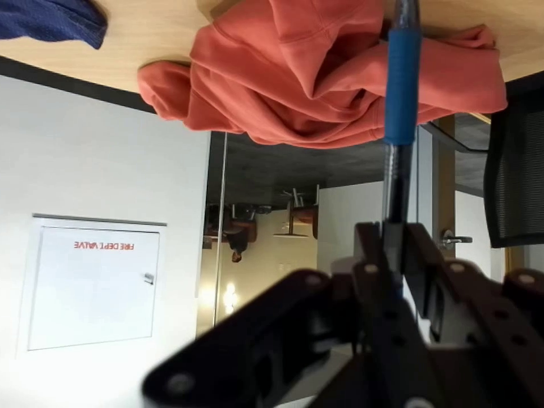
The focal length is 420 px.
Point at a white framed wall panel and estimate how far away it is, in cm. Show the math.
Position in the image: (94, 294)
Edges: (85, 344), (98, 219)
Size in the image = √((98 - 85)² + (344 - 219)²) = 126 px
True size ≈ 82.6 cm
Depth = focal length × true size / size in the image = 420 × 82.6 / 126 = 275.3 cm
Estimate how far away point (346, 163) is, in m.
4.648
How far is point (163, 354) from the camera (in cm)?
308.9
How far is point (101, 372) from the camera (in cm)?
278.8
